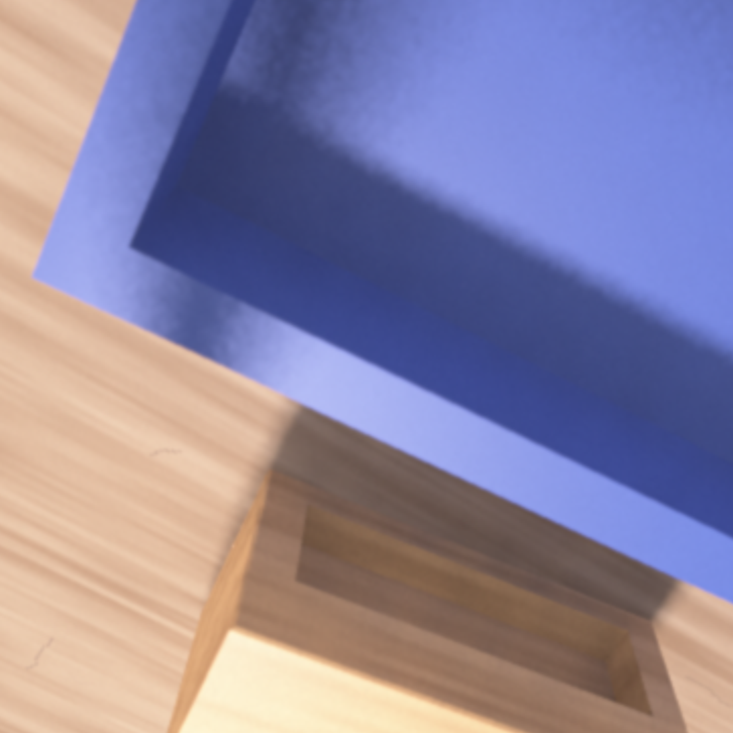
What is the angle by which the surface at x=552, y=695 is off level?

90 degrees

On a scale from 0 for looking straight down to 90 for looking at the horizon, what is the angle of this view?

24 degrees

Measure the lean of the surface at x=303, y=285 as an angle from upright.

0 degrees

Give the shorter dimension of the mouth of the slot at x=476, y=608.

2 cm

